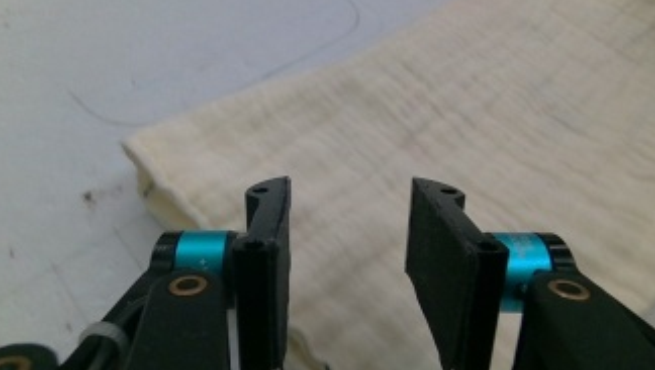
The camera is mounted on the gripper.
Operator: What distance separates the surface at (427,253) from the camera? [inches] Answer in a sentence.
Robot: Measured from the camera, the surface at (427,253) is 3.7 in away.
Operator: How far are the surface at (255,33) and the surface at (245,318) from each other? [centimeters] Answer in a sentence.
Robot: From the surface at (255,33) to the surface at (245,318) it is 16.8 cm.
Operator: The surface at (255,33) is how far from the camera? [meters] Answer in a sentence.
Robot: The distance between the lens and the surface at (255,33) is 0.210 m.
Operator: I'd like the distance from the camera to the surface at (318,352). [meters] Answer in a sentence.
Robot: Seen from the camera, the surface at (318,352) lies at a depth of 0.117 m.
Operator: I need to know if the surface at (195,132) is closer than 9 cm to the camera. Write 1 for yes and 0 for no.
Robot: 0
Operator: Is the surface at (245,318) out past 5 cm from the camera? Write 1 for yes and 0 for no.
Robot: 1
